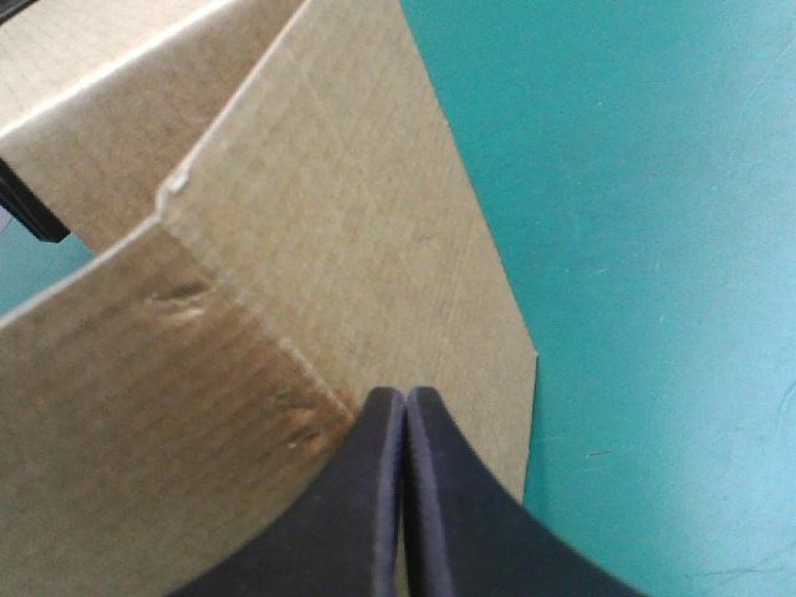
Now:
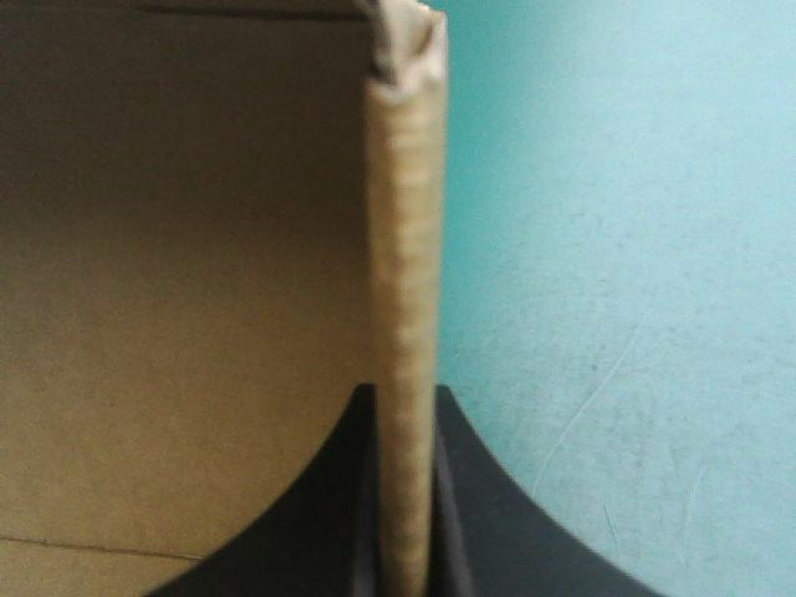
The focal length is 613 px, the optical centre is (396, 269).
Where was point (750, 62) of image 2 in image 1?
out of view
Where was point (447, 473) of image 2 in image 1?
on the gripper
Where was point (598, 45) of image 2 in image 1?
out of view
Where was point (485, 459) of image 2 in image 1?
on the gripper
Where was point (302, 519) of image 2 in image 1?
on the gripper
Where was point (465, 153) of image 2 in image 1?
out of view
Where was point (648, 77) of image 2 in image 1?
out of view
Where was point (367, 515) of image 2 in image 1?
on the gripper
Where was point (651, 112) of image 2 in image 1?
out of view
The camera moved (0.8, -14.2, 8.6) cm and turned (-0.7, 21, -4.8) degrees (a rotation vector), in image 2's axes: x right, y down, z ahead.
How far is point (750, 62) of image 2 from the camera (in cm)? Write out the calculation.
In image 1: out of view, so can't triangulate
Depth ≈ 29.2 cm
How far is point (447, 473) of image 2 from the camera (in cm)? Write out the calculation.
In image 1: it moves with the camera, so can't triangulate
Depth ≈ 8.7 cm
